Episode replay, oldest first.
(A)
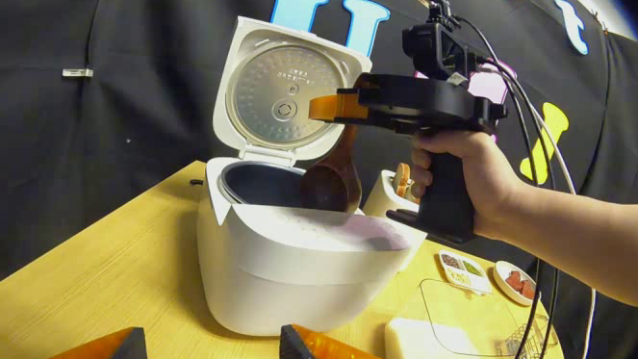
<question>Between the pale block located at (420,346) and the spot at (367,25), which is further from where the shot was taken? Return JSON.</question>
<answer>{"answer": "spot at (367,25)"}</answer>
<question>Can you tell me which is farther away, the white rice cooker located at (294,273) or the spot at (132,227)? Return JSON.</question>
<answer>{"answer": "spot at (132,227)"}</answer>
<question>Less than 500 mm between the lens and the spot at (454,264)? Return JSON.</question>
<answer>{"answer": false}</answer>
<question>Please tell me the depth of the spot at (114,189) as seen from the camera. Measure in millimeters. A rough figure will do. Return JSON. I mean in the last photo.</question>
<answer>{"answer_mm": 803}</answer>
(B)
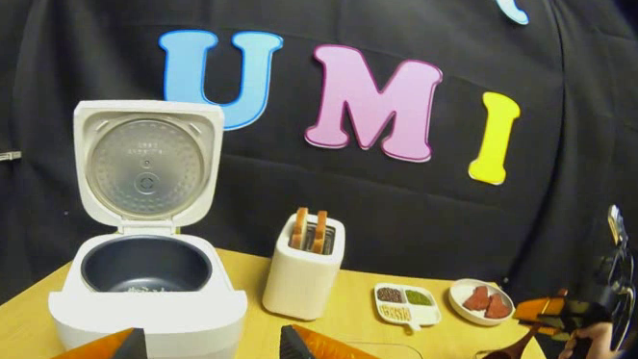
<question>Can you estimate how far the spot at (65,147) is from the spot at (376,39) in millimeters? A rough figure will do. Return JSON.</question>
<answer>{"answer_mm": 964}</answer>
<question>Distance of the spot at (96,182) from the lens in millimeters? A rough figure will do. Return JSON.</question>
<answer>{"answer_mm": 398}</answer>
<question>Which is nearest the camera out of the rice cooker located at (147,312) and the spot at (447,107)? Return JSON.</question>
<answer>{"answer": "rice cooker located at (147,312)"}</answer>
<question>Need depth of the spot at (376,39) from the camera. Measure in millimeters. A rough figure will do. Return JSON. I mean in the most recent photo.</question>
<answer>{"answer_mm": 752}</answer>
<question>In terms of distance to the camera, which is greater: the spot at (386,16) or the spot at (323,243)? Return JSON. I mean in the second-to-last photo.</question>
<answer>{"answer": "spot at (386,16)"}</answer>
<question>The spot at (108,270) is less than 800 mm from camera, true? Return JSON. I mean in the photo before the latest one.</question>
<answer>{"answer": true}</answer>
